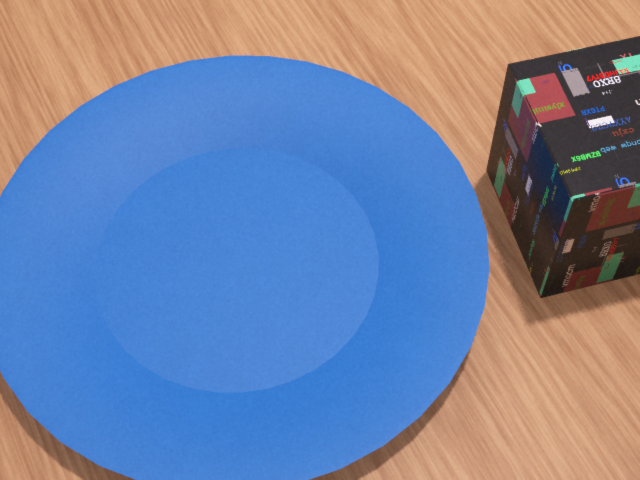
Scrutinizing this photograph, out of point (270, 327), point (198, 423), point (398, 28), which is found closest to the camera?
point (198, 423)

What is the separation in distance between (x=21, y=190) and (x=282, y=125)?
12.1 centimetres

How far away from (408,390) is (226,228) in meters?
0.113

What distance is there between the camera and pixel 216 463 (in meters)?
0.412

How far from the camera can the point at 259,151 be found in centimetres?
50.2

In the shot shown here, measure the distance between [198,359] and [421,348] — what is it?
9.1cm

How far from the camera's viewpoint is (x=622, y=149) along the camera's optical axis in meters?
0.413

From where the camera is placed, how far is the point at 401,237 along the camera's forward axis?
18.58 inches

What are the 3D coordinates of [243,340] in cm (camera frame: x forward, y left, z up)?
(45.1, 3.2, -4.2)

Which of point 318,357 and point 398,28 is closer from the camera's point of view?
point 318,357

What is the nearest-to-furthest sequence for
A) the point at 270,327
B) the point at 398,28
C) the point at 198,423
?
the point at 198,423, the point at 270,327, the point at 398,28

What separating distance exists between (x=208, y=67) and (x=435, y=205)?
12.9 centimetres

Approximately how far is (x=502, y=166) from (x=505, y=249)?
0.120 ft

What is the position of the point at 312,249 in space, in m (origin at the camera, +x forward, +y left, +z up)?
(0.474, 0.003, -0.004)

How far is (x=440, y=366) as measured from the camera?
0.431 metres

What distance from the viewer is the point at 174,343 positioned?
450 mm

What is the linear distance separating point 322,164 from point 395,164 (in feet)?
0.111

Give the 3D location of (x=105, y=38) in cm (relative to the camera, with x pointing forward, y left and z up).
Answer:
(54.6, 10.8, 10.1)

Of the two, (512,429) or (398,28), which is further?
(398,28)

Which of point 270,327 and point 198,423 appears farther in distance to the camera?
point 270,327

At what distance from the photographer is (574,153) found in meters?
0.412

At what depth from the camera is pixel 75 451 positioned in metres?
0.430

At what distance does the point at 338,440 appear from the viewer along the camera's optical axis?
0.416 metres
